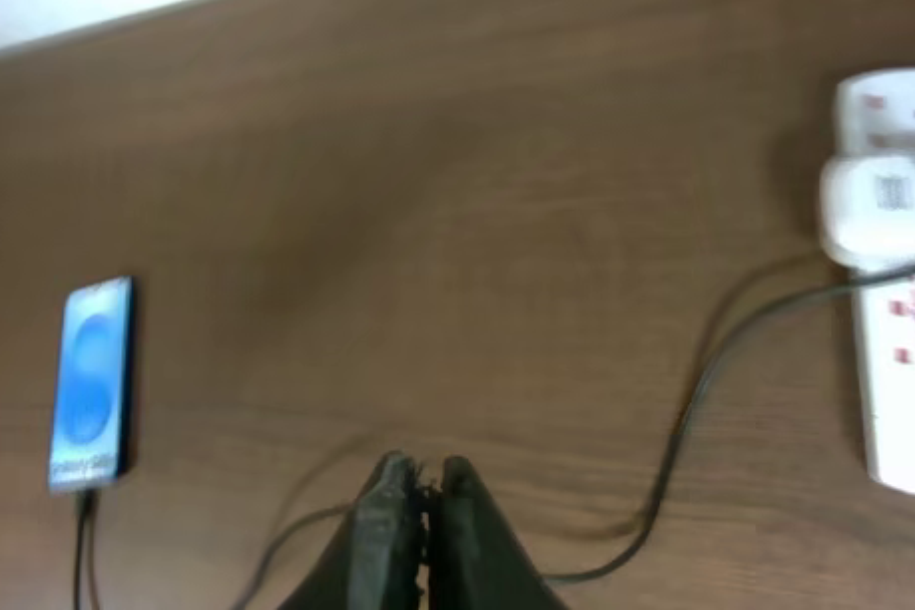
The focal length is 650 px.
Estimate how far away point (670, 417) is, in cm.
34.9
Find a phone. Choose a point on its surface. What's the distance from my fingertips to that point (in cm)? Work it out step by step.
Where the fingertips would meet: at (429, 487), depth: about 9.5 cm
Phone: at (88, 461), depth: about 48.3 cm
Ahead = object depth - fingertip depth = 48.3 - 9.5 = 38.8 cm
Right of the fingertips: about -25.7 cm
Down from the fingertips: about 12.4 cm
Total distance = sqrt(ahead^2 + right^2 + down^2) = sqrt(38.8^2 + (-25.7)^2 + 12.4^2) = 48.2 cm
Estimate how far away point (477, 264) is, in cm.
42.0
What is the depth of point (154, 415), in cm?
48.2
